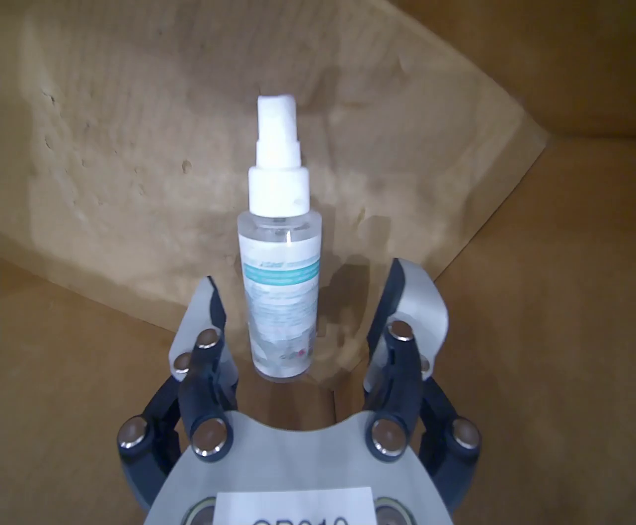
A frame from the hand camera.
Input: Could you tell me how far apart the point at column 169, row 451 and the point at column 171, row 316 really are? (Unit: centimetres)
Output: about 11.7 cm
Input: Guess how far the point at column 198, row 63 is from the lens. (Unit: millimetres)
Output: about 104 mm
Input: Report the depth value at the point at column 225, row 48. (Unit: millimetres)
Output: about 101 mm
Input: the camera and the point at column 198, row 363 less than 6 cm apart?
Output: no
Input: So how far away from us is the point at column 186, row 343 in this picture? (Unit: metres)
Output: about 0.089 m
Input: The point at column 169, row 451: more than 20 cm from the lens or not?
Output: no
